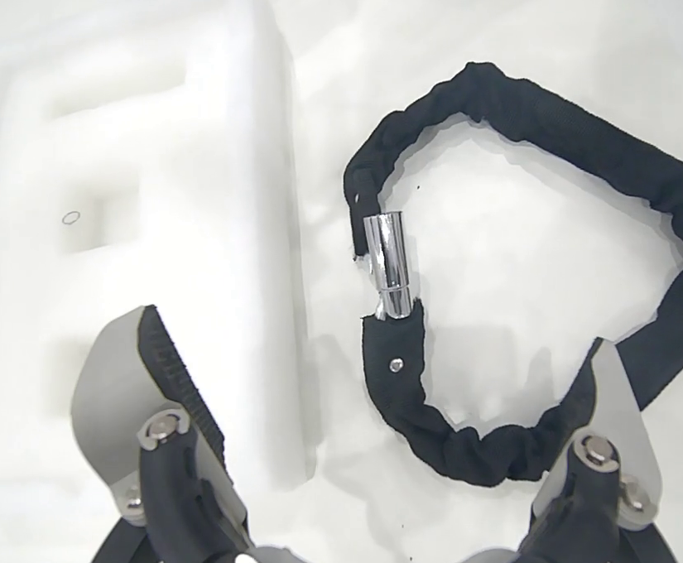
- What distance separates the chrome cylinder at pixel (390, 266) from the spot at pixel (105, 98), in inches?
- About 8.8 in.
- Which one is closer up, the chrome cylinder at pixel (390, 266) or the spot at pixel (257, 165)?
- The chrome cylinder at pixel (390, 266) is in front.
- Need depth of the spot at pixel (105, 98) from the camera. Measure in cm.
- Depth: 27.5 cm.
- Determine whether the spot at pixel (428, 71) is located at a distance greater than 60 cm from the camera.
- nope
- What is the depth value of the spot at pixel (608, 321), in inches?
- Close to 7.4 in.
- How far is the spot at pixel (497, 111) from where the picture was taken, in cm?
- I'd say 21.9 cm.
